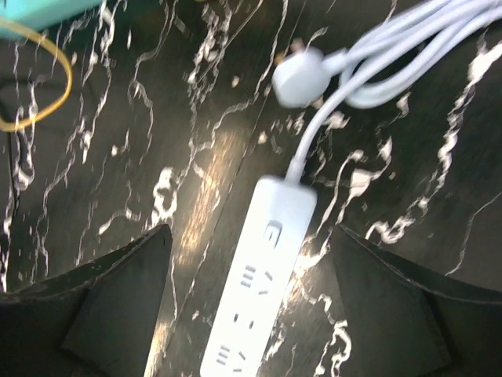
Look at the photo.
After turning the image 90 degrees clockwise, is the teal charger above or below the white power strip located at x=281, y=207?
Above.
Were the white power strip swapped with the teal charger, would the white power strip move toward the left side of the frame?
Yes.
